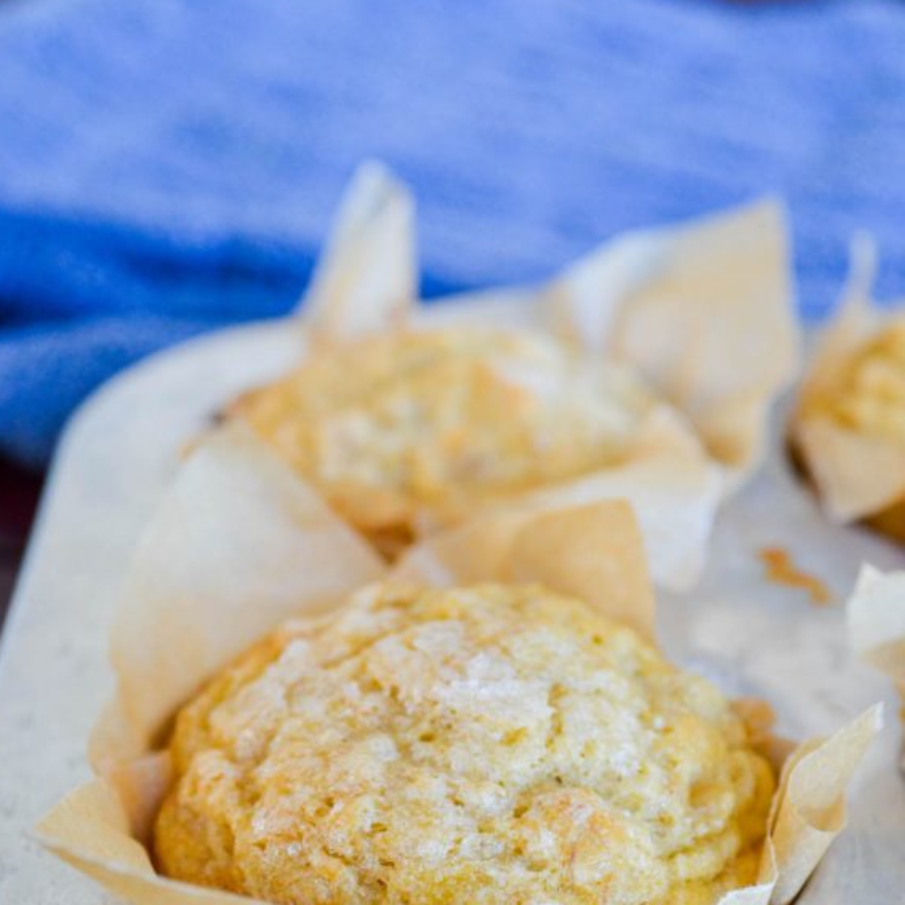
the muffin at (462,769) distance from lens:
0.261 m
